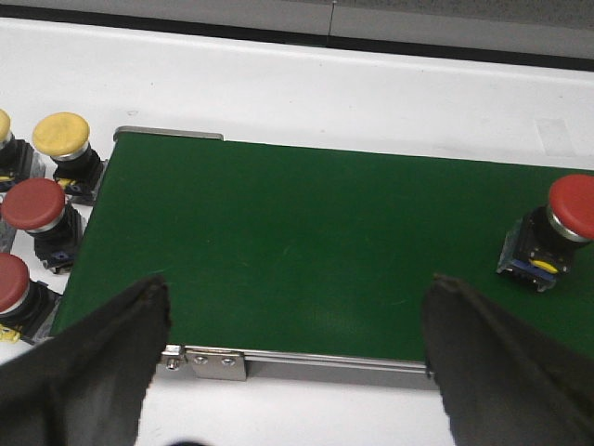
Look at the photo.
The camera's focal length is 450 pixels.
### Please report the distance between the lens and the spot at pixel <193, 325>. [centimetres]
That's 26.3 cm.

### how far is the spot at pixel <76, 312> from the spot at pixel <347, 125> in real life
[centimetres]
roughly 28.1 cm

### What depth does the camera see the spot at pixel <436, 429> at? [centimetres]
30.5 cm.

### what depth is the spot at pixel <347, 125> at
[centimetres]
43.7 cm from the camera.

